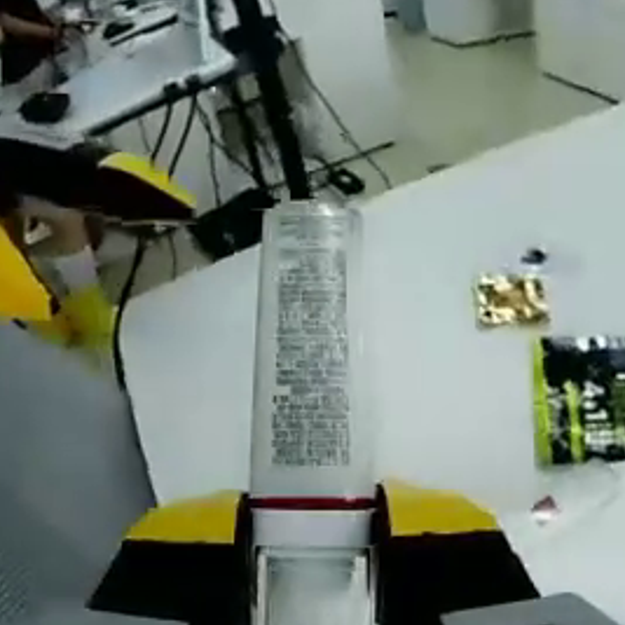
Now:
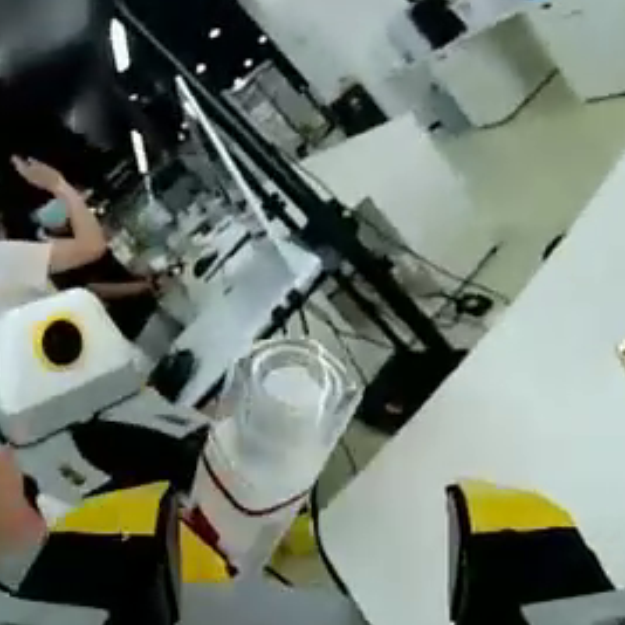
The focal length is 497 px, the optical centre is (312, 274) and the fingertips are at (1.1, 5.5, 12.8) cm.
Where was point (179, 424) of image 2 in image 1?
[50, 139]
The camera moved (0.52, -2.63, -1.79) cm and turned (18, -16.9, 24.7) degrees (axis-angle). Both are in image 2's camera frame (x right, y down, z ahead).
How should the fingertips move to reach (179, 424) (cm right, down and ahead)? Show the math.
In image 1: (50, 139)
Lens distortion: too large to triangulate
Depth ≈ 21.9 cm
Right of the camera ≈ -6.3 cm
Down from the camera ≈ 7.1 cm
Offset = (right, down, depth) - fingertips = (-6.3, 7.1, 21.9) - (1.1, 5.5, 12.8) = (-7.4, 1.6, 9.1) cm
Would closing now pinch that exact spot? no
